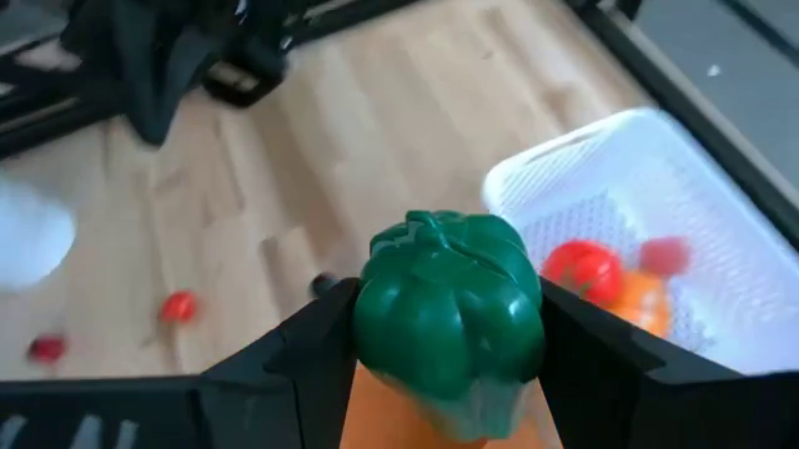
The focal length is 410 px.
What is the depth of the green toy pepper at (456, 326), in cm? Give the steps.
Physical size ≈ 4.0 cm
Endpoints: (352, 326), (543, 326)
Size in the image = 543 - 352 = 191 px
Depth = focal length * physical size / size in the image = 410 * 4.0 / 191 = 8.6 cm
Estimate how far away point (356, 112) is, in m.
0.422
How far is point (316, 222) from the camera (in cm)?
37.4
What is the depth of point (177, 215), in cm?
38.9
